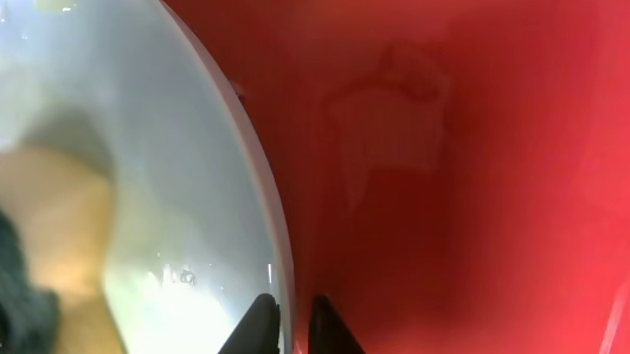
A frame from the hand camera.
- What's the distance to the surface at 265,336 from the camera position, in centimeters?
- About 7.2 centimeters
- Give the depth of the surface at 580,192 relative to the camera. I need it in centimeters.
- About 7.4 centimeters
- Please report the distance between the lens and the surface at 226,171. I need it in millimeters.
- About 97 millimeters
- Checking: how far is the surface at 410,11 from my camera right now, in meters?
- About 0.076 meters
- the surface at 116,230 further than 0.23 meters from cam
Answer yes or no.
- No
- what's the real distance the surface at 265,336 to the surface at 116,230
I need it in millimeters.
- About 70 millimeters
